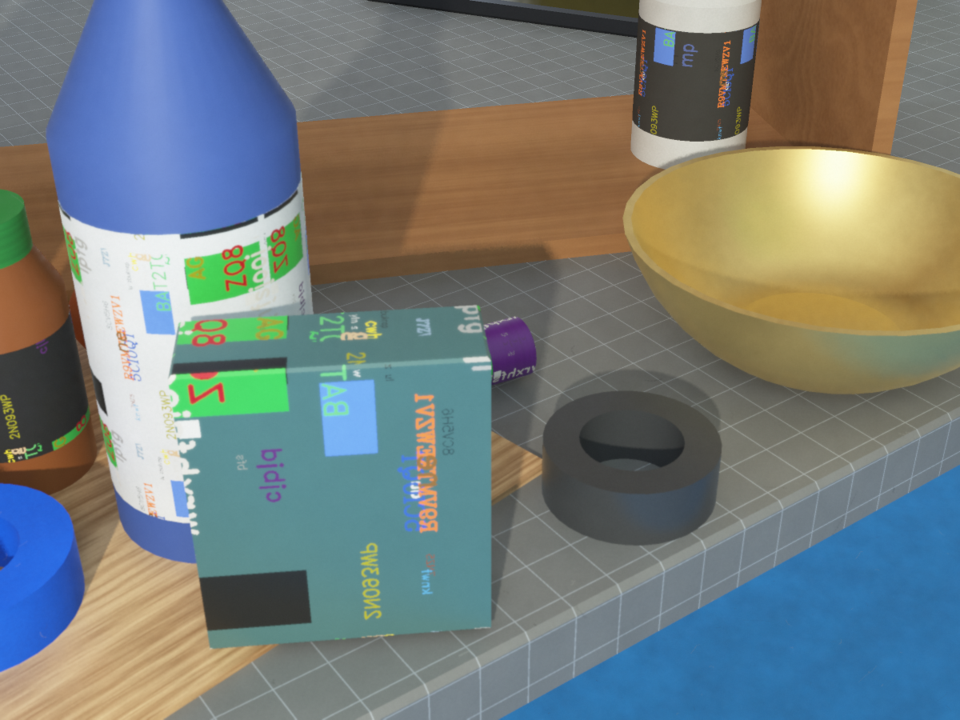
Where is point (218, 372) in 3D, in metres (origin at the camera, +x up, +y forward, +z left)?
(-0.003, 0.297, 0.060)

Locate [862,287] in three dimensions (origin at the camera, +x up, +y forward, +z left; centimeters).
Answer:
(2.8, 50.2, -14.9)

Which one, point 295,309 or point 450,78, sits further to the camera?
point 450,78

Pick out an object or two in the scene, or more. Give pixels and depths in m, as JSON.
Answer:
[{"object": "bowl", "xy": [807, 263], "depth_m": 0.511}, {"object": "box", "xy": [337, 473], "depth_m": 0.315}]

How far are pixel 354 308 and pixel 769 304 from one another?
160mm

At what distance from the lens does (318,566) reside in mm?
329

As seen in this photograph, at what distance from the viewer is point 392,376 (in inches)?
11.88

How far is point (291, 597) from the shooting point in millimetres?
334

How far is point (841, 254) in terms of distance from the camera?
510mm

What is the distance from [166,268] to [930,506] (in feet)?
5.469

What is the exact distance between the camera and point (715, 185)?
1.669ft

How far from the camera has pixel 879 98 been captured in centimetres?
52.9

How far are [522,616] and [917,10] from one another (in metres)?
0.617

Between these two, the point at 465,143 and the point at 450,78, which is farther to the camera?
the point at 450,78

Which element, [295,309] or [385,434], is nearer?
[385,434]

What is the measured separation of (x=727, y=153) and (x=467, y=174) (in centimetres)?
12.9

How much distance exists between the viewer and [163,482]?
1.169 ft

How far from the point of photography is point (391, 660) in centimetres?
34.1
